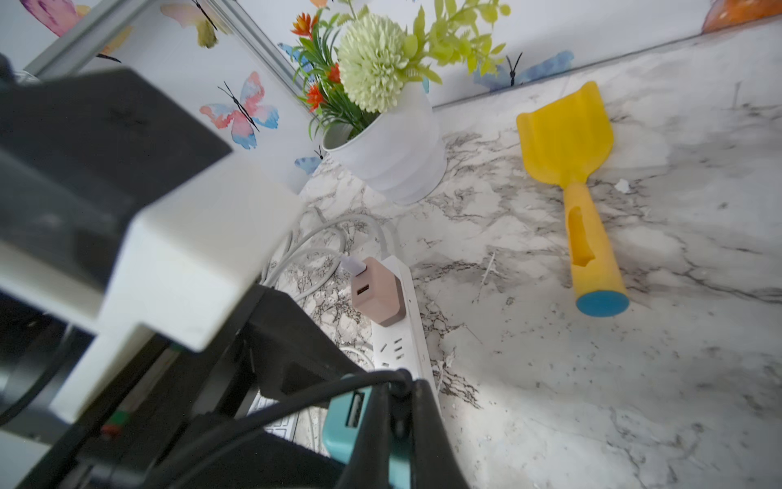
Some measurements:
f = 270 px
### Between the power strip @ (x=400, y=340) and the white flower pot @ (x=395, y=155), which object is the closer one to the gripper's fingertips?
the power strip

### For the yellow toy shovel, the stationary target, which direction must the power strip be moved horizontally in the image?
right

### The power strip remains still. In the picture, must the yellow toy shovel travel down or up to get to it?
down

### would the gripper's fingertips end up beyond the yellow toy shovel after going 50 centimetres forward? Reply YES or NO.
YES

